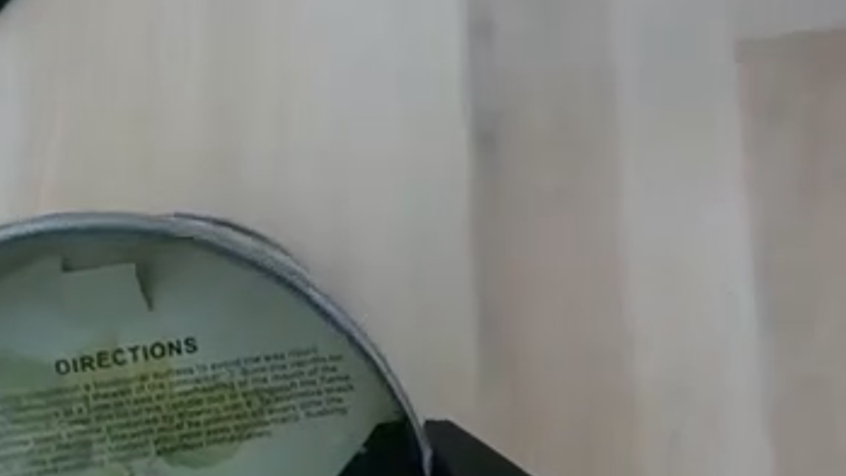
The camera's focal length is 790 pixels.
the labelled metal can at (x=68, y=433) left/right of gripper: Left
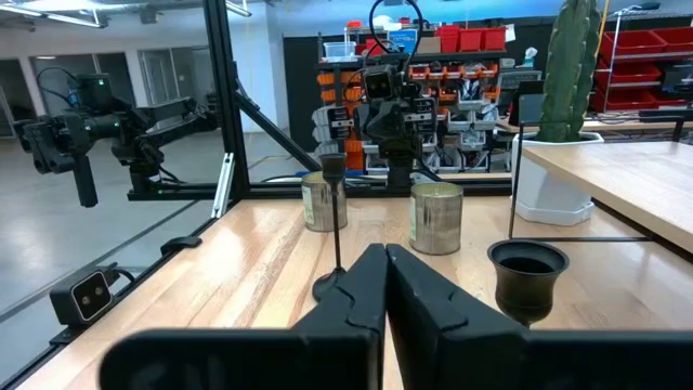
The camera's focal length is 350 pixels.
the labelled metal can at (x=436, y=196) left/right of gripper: Right
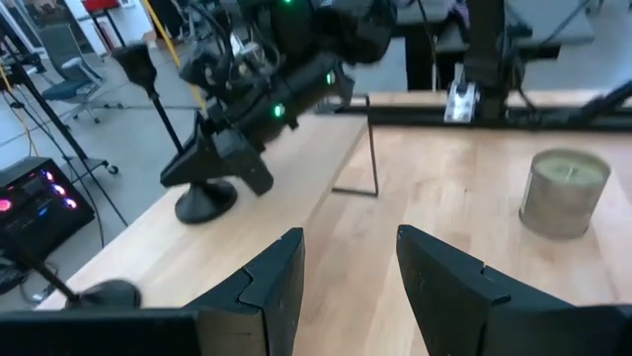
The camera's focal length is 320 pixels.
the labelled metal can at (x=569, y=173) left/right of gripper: Right
